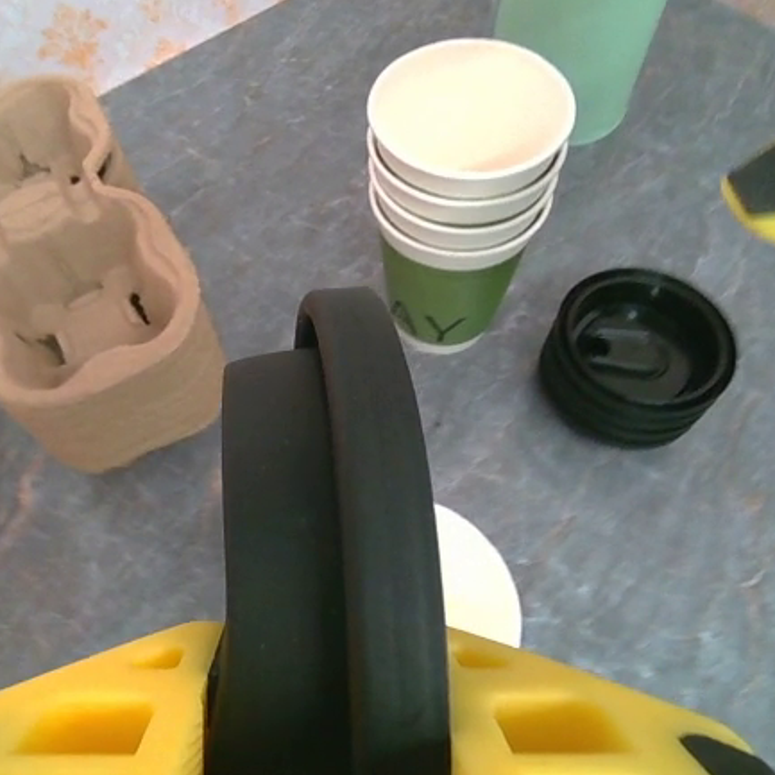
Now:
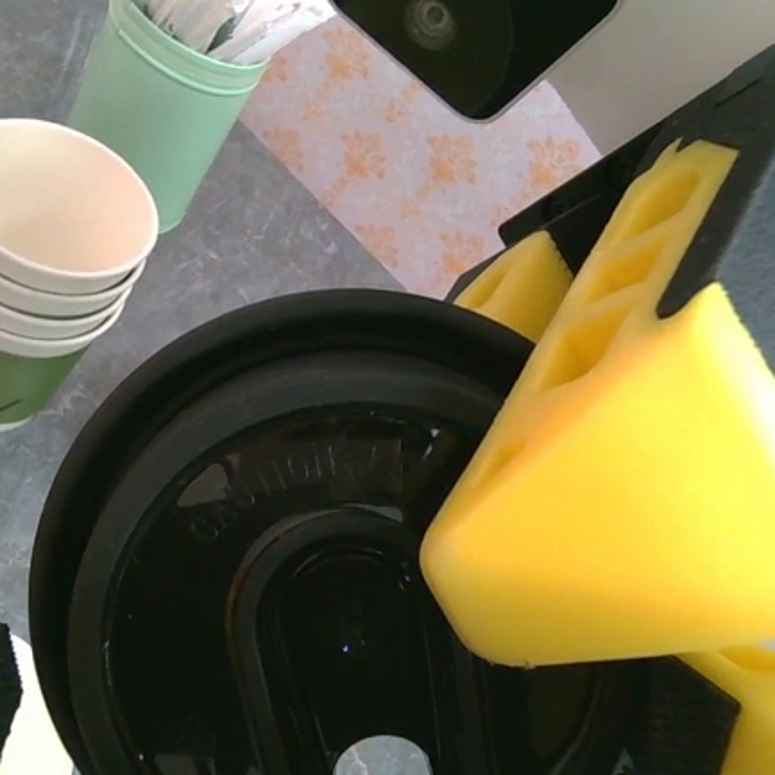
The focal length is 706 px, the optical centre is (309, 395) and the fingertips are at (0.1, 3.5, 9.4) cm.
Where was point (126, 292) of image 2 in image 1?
[552, 184]
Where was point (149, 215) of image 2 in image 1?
[565, 99]
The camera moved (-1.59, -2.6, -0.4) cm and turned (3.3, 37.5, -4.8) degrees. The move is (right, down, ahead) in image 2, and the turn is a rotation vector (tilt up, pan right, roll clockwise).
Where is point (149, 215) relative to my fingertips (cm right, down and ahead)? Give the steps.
Match in image 1: (565, 99)
Lens distortion: small
Without the rotation = (565, 99) rotated by (-3.3, -37.5, 4.8) degrees = (107, 155)
Disparity in y = 155 - 215 = -60 px
Pixels from centre = 155 - 395 = -240 px
Depth = (focal length · move down - pixels from centre · move ahead) / disparity = (706 · (-2.6) - (-240) · (-0.4)) / (-60) = (-1835.6 - 96) / (-60) = -1931.6 / (-60) = 32.2 cm
Right of the camera = (x - centre x) · depth / focal length = (149 - 309) · 32.2 / 706 = -7.3 cm
Down from the camera = (y - centre y) · depth / focal length = (215 - 395) · 32.2 / 706 = -8.2 cm
From the fingertips = (right, down, depth) - fingertips = (-7.3, -8.2, 32.2) - (0.1, 3.5, 9.4) = (-7.4, -11.7, 22.8) cm
Between the fingers? no
